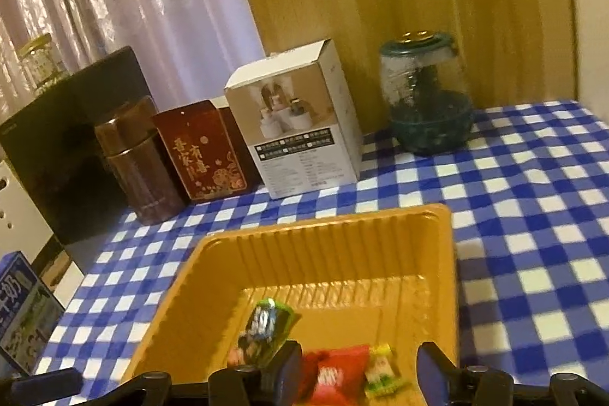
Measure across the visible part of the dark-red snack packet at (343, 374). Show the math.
Real size ≈ 3.7 cm
Endpoints: (317, 371), (364, 378)
Size in the image = √((364 − 317)² + (378 − 371)²) = 48 px
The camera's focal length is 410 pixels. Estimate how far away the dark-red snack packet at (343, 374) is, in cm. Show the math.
Distance from the camera = focal length × real size / size in the image = 410 × 3.7 / 48 = 31.6 cm
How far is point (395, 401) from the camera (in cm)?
30.1
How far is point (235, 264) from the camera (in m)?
0.439
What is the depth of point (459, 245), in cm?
41.7
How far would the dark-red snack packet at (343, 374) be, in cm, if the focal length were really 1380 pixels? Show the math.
Distance from the camera = focal length × real size / size in the image = 1380 × 3.7 / 48 = 106.4 cm
